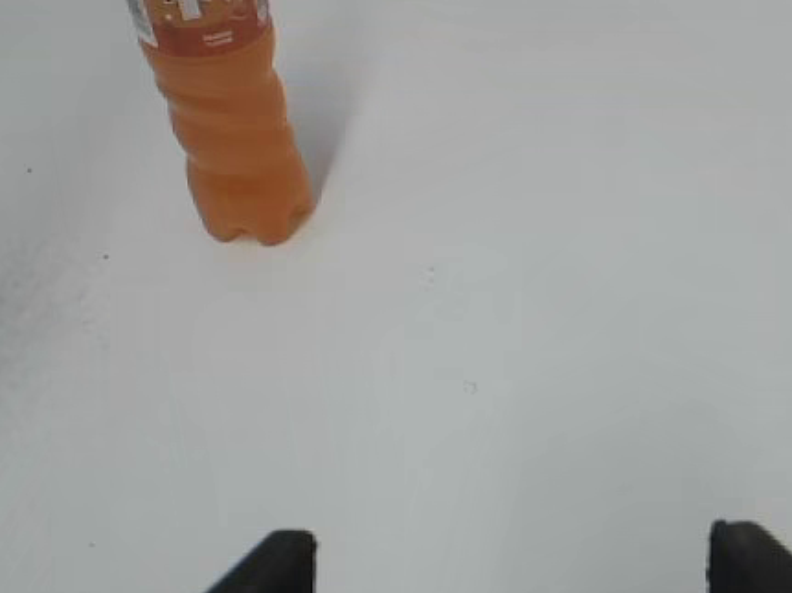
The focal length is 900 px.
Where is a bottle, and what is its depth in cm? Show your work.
Pixel: (210, 48)
Edges: (174, 127), (283, 102)
Span in pixels = √((283 − 174)² + (127 − 102)²) = 112 px
True span ≈ 5.3 cm
Distance from the camera = focal length × true span ÷ span in pixels = 900 × 5.3 ÷ 112 = 42.6 cm
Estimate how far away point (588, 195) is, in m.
0.529
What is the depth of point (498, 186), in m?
0.531
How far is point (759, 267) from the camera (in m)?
0.495
